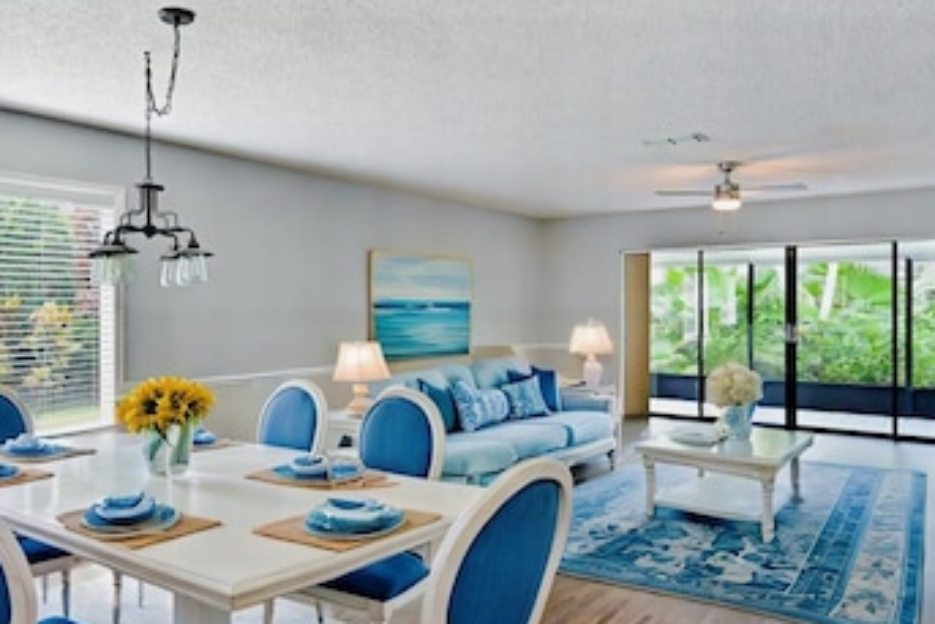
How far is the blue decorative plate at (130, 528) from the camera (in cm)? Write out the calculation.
Opposite edges: (80, 525), (181, 518)
Real size ≈ 28.8 cm
Apparent size = √((181 - 80)² + (525 - 518)²) = 101 px
Focal length ≈ 780 px
Distance from the camera = focal length × real size / apparent size = 780 × 28.8 / 101 = 222.4 cm
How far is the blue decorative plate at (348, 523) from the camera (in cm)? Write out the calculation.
Opposite edges: (304, 523), (403, 520)
Real size ≈ 27.8 cm
Apparent size = √((403 - 304)² + (523 - 520)²) = 99 px
Distance from the camera = focal length × real size / apparent size = 780 × 27.8 / 99 = 219.0 cm
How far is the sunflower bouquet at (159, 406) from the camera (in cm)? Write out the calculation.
Opposite edges: (117, 401), (212, 409)
Real size ≈ 33.5 cm
Apparent size = √((212 - 117)² + (409 - 401)²) = 95 px
Distance from the camera = focal length × real size / apparent size = 780 × 33.5 / 95 = 275.1 cm
